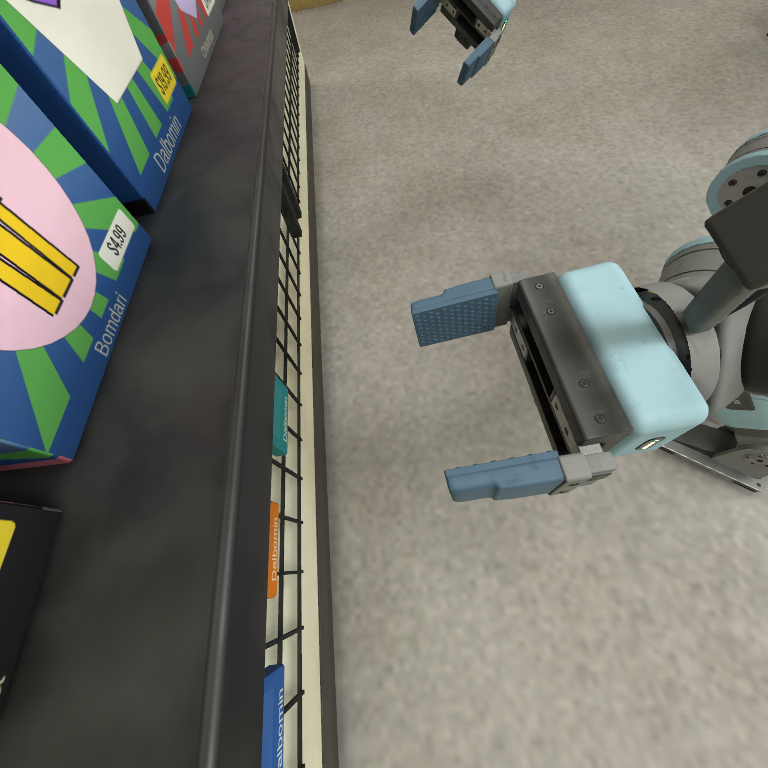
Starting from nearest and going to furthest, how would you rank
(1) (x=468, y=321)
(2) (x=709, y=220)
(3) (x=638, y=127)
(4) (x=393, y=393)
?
(2) (x=709, y=220) → (1) (x=468, y=321) → (4) (x=393, y=393) → (3) (x=638, y=127)

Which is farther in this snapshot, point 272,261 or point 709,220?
point 272,261

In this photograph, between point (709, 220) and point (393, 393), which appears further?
point (393, 393)

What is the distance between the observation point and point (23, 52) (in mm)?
123

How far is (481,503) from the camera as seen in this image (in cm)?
86.6

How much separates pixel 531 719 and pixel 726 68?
273.3 cm

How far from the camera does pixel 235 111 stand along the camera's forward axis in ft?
0.735

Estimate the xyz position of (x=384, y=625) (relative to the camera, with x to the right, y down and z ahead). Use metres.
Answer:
(0.001, 0.551, 0.772)

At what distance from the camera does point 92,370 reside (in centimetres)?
12.8

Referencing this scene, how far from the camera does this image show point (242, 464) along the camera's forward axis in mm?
95

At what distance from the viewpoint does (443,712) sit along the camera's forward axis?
27.25 inches

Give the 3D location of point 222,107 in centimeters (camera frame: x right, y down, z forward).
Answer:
(-10.9, -18.7, 22.9)

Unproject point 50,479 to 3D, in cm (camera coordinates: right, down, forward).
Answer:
(-11.3, 3.2, 11.5)

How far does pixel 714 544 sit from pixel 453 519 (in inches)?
22.81

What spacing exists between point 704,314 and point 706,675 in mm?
956

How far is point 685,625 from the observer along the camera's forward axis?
0.708m

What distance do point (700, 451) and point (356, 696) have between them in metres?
0.980

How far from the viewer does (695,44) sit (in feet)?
5.766

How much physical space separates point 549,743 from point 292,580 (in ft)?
1.944

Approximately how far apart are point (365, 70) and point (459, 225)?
155.4cm

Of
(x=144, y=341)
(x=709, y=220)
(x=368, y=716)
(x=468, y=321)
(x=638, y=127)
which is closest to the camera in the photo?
(x=709, y=220)

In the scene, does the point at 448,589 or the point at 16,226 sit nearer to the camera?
the point at 16,226

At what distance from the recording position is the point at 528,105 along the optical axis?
5.532 feet
